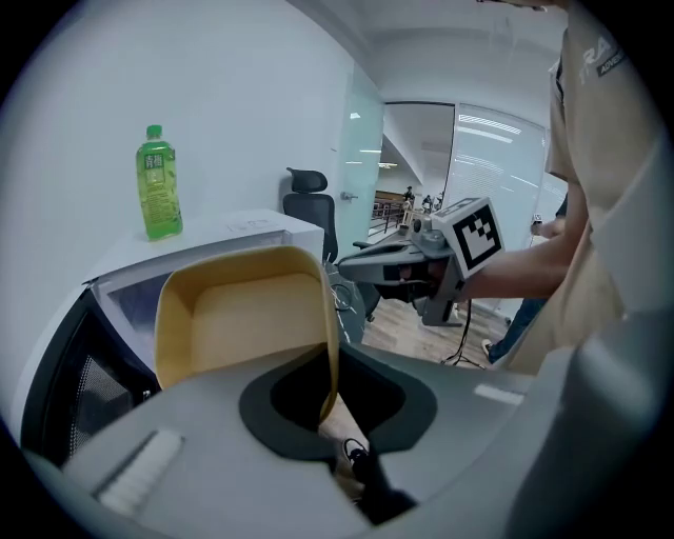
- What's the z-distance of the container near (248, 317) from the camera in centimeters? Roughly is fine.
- Close to 14cm.
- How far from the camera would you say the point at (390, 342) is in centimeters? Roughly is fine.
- Somewhere near 122cm.
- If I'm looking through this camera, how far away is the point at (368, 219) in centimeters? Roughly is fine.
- 205cm, roughly.
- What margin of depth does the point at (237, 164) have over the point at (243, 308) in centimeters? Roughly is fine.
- by 51cm
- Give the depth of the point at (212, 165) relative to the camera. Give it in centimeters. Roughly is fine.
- 56cm, roughly.
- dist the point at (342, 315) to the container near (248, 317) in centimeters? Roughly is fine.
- approx 35cm
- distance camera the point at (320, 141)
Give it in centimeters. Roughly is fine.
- About 102cm from the camera.
